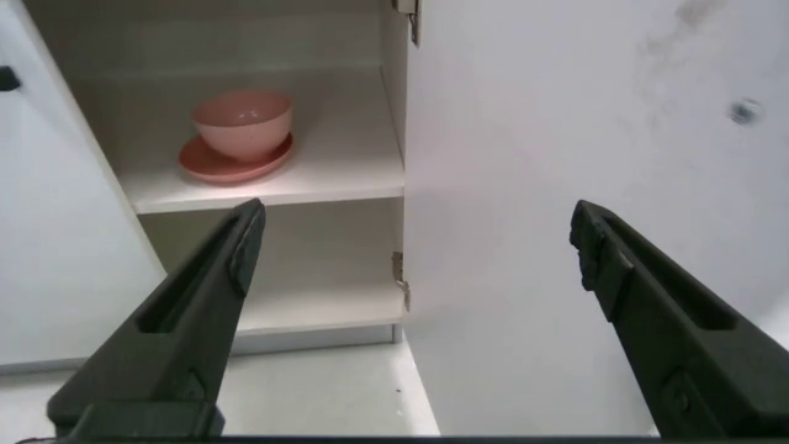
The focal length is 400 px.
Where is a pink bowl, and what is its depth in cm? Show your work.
Pixel: (239, 137)
Opposite edges: (196, 125), (290, 125)
Size in the image = 290 − 196 = 94 px
True size ≈ 11.9 cm
Distance from the camera = focal length × true size ÷ size in the image = 400 × 11.9 ÷ 94 = 50.6 cm
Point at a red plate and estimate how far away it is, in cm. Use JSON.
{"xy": [212, 167], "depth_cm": 54.3}
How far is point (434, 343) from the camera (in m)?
0.52
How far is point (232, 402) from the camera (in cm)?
71.0
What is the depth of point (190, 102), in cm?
70.4
